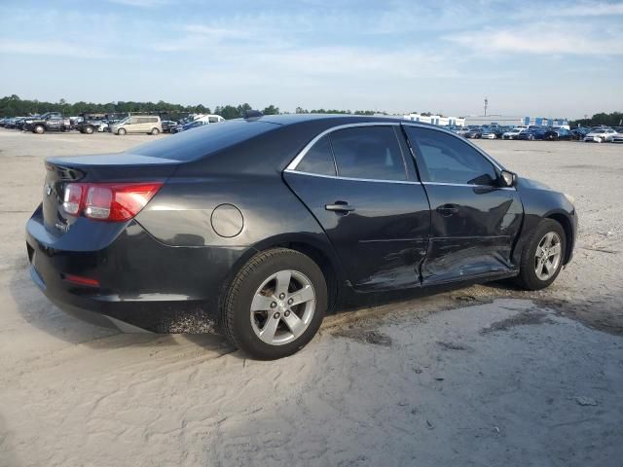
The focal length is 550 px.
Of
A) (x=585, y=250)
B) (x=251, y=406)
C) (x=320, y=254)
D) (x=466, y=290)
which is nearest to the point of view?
(x=251, y=406)

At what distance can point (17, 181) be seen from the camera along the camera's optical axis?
12.6m

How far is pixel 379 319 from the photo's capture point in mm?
4391

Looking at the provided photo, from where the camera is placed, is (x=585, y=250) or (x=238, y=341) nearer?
(x=238, y=341)

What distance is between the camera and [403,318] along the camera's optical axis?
14.5 feet

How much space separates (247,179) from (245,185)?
51 mm

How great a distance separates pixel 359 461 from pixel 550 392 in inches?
53.4

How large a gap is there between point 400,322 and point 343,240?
0.99m

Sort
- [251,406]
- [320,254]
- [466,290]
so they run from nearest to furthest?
[251,406] → [320,254] → [466,290]

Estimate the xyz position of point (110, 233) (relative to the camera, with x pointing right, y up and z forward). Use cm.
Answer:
(-112, 0, 308)

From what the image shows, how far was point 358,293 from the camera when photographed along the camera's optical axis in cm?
392

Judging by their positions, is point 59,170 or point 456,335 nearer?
point 59,170

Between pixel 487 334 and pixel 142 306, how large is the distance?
247cm

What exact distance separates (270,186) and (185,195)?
55cm

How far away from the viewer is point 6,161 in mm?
17906

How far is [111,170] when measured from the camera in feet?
10.5

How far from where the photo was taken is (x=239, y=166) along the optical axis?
347 cm

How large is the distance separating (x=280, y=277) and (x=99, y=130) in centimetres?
5245

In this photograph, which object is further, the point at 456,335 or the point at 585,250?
the point at 585,250

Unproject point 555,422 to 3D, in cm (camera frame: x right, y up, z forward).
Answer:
(129, -100, 293)

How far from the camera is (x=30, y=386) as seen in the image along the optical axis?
3.22 m

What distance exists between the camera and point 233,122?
4363 millimetres

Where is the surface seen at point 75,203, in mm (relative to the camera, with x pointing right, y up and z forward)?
(-1364, 172, 3201)
